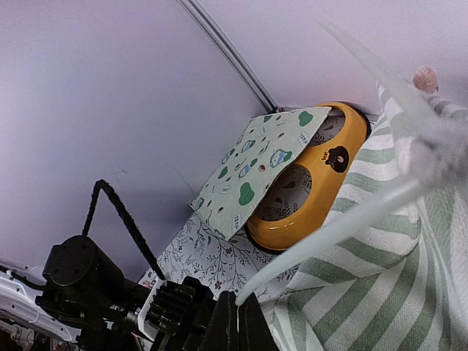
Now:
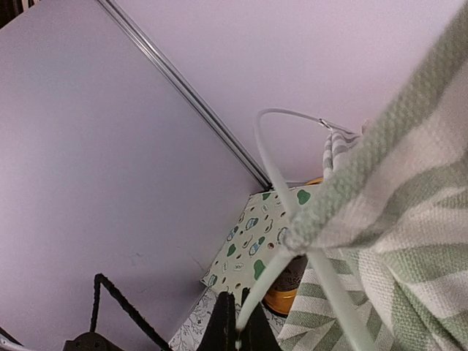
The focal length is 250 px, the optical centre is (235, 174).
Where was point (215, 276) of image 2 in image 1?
[202, 199]
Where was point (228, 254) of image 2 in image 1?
[219, 177]
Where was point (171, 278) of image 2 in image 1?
[157, 199]
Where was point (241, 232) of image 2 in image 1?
[236, 155]
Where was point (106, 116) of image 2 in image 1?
[98, 26]
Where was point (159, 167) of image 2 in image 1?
[153, 79]
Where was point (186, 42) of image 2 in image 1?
out of view
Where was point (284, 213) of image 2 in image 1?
[281, 134]
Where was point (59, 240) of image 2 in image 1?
[43, 155]
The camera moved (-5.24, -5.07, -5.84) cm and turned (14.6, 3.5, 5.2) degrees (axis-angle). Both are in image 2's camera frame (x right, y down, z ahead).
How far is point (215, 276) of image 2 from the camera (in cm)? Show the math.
Same point in image 1: (202, 199)
Lens distortion: too large to triangulate
Estimated depth: about 64.4 cm
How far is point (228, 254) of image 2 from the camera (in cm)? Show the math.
Same point in image 1: (219, 177)
Lens distortion: small
With the camera's turn undone = (219, 177) rotated by (-14.6, -3.5, -5.2) degrees = (206, 245)
Shift in x = 206 - 228 = -22 px
Pixels from centre = 206 - 235 = -29 px
Depth = (focal length * move right - pixels from centre * move ahead) / shift = (250 * (-5.24) - (-29) * (-5.84)) / (-22) = (-1310 - 169.36) / (-22) = -1479.36 / (-22) = 67.2 cm
